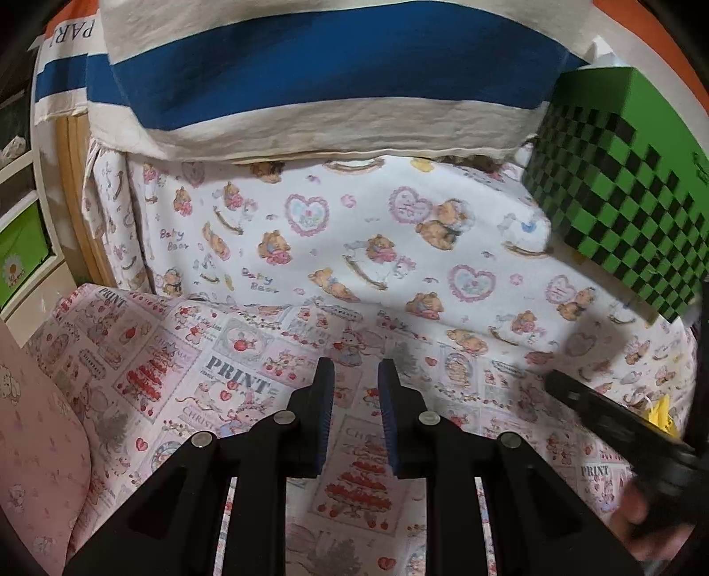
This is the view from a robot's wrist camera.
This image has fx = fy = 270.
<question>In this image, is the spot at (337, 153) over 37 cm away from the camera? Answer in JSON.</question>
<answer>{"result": false}</answer>
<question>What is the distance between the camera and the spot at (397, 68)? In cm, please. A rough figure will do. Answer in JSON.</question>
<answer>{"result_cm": 11}</answer>
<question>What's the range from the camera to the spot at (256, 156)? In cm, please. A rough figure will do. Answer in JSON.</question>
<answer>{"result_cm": 16}</answer>
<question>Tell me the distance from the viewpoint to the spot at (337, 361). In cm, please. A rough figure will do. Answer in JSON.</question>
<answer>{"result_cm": 21}</answer>
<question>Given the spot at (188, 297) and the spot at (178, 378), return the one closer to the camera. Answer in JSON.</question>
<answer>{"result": "spot at (178, 378)"}</answer>
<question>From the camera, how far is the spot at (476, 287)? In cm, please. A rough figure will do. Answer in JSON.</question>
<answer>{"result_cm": 19}</answer>
